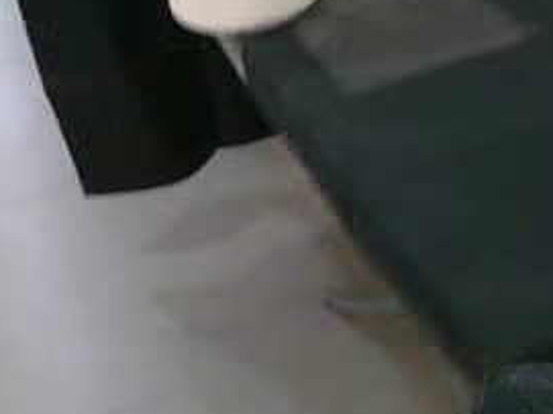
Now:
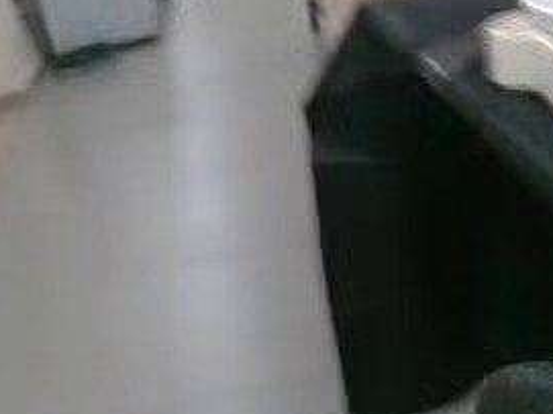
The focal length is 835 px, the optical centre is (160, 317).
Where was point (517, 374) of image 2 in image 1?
on the gripper
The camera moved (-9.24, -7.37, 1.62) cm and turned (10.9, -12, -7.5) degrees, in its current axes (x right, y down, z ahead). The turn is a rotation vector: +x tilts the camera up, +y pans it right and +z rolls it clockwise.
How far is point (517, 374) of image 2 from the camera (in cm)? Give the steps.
In image 1: it moves with the camera, so can't triangulate
Depth by eye ≈ 9.5 cm
